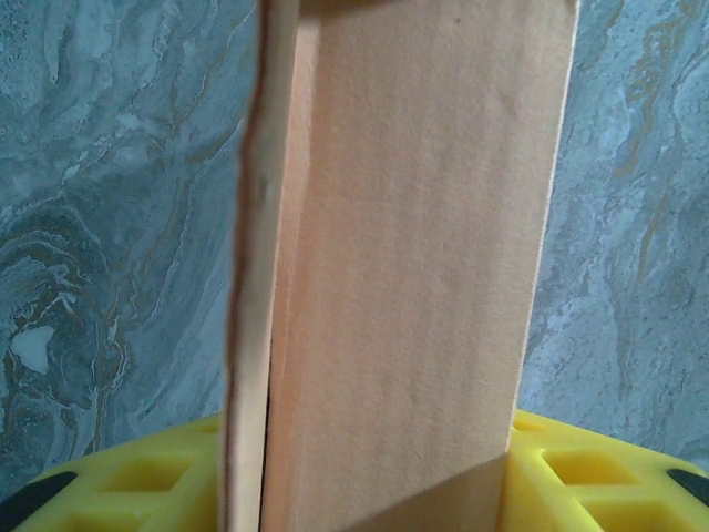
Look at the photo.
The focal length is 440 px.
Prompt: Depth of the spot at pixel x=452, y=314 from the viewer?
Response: 6.1 centimeters.

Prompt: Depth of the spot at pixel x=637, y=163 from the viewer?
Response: 15.6 centimeters.

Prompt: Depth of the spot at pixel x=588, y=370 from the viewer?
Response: 16.8 centimeters.

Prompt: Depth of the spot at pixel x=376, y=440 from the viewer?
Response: 6.2 centimeters.

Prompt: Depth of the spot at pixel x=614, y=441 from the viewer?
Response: 7.1 centimeters.

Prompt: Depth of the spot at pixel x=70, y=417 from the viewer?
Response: 18.7 centimeters.

